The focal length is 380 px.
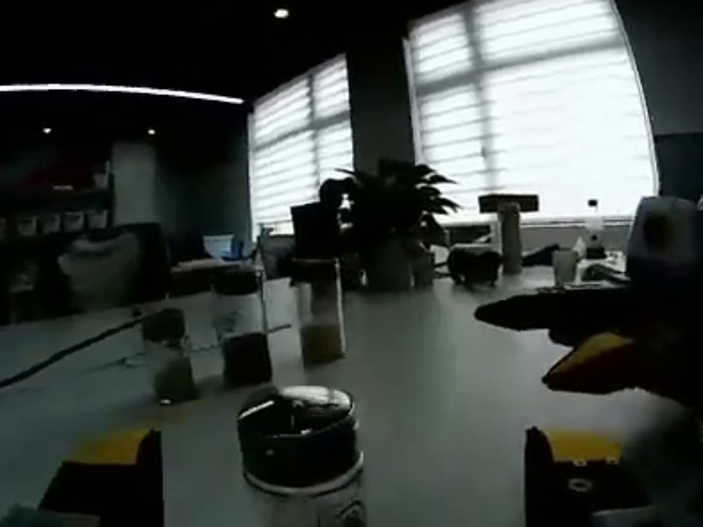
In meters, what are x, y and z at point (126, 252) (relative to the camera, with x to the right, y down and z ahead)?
(-0.716, -0.037, 1.043)

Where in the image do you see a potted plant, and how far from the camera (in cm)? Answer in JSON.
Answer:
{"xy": [394, 213], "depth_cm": 100.1}

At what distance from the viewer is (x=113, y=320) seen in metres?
0.743

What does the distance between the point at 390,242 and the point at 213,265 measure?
2305mm

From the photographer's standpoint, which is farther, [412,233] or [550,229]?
[550,229]

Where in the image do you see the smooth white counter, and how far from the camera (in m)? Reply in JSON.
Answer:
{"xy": [442, 381], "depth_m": 0.348}

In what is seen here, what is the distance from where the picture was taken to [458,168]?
2559mm

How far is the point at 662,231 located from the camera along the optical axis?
17.9cm

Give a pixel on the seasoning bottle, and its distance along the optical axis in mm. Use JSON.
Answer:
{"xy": [301, 488], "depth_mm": 105}

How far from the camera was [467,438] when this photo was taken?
0.773 ft

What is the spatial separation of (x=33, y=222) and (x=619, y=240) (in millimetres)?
5723

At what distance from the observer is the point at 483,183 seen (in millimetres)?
2439

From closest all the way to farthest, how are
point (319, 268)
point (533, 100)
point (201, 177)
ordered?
point (319, 268)
point (533, 100)
point (201, 177)

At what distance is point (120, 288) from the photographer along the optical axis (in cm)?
99.9

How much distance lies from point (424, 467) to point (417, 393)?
117 mm

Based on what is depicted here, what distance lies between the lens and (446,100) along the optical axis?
2560 millimetres

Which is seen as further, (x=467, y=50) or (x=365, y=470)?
(x=467, y=50)

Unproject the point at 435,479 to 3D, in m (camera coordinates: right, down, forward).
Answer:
(0.051, 0.129, 0.194)

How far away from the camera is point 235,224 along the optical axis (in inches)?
180.67

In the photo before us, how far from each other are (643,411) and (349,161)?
3.244m
